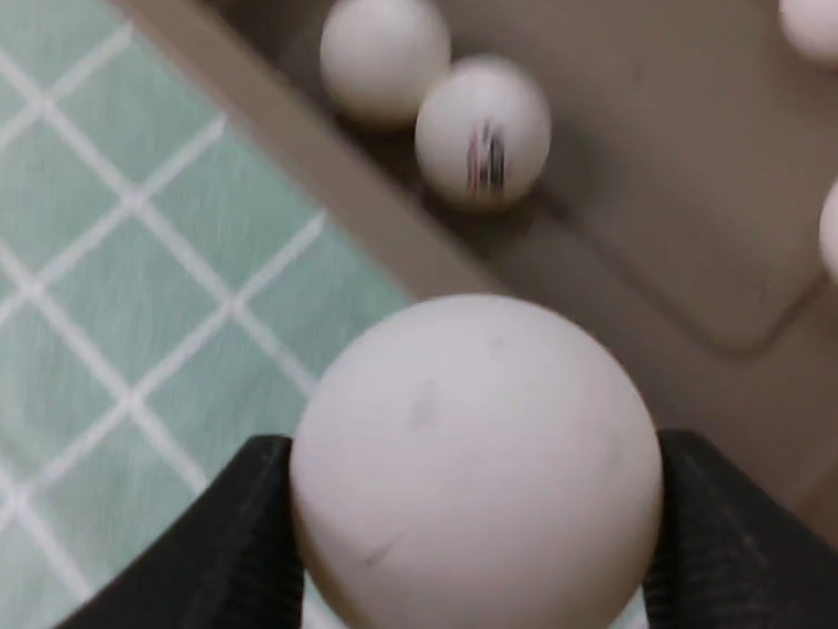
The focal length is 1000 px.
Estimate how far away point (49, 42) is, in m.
0.316
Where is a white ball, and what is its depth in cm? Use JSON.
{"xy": [478, 456], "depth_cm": 9.7}
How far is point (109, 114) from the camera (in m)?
0.308
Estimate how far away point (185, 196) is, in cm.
29.9
